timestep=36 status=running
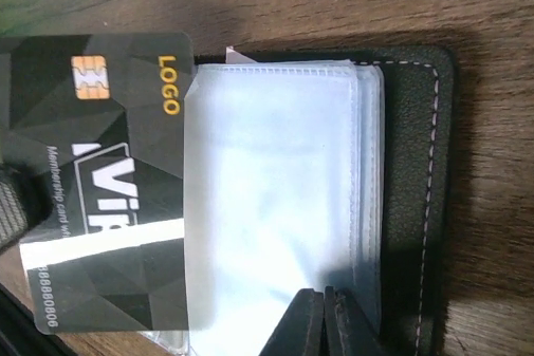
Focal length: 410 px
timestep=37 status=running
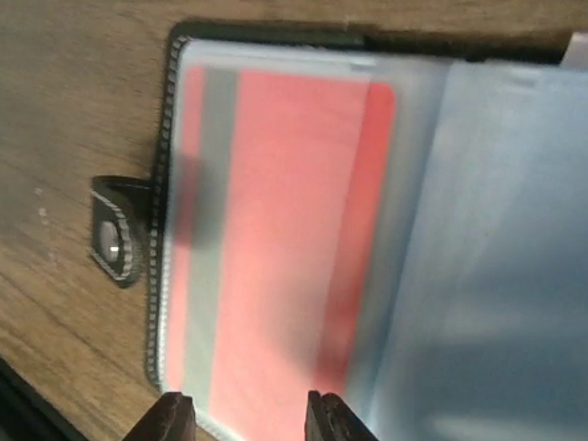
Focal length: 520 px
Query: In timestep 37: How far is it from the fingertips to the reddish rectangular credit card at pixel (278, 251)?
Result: approx 3.5 cm
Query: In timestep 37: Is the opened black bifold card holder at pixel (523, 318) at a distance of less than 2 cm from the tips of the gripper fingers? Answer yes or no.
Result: no
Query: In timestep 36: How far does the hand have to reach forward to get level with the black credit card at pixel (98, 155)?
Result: Around 2.8 cm forward.
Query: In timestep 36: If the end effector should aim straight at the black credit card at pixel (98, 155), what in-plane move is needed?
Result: The move is 6.1 cm left and 2.7 cm up.
